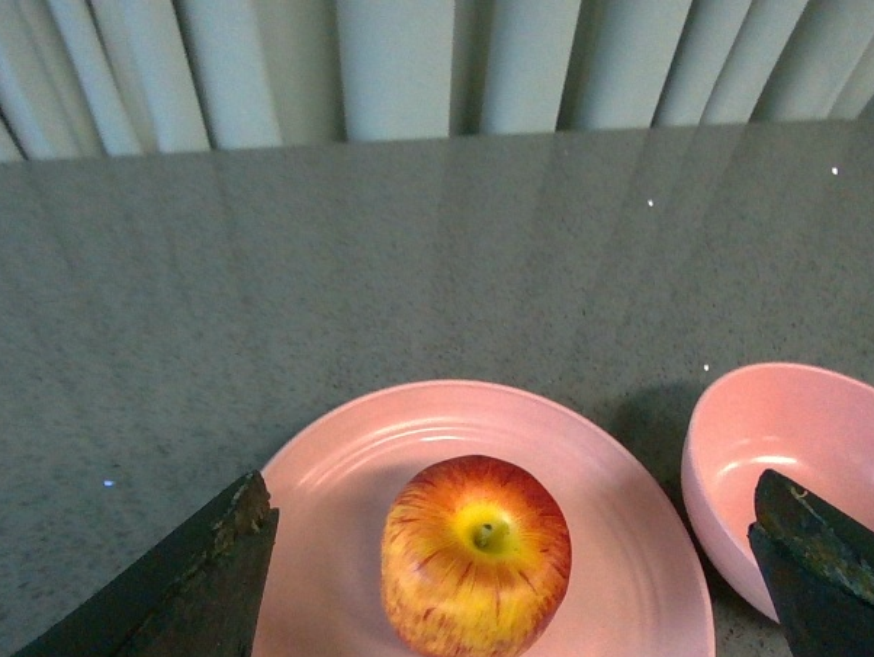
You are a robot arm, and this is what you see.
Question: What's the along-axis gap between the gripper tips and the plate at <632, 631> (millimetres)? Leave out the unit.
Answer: 74

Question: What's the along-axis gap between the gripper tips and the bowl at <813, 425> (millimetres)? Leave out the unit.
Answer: 163

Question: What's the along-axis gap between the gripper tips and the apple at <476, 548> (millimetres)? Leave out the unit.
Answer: 60

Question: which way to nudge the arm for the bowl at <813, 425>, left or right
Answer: right

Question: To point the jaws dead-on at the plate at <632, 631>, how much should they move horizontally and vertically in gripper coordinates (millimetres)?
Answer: 68 right, 151 down

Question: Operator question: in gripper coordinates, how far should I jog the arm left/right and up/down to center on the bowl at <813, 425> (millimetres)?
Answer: 181 right, 110 down

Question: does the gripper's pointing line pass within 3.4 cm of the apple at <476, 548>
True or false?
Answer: false

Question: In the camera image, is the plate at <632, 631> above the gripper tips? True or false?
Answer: false

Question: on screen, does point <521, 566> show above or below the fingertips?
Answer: below

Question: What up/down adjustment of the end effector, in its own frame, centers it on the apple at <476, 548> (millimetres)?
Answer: 85 down

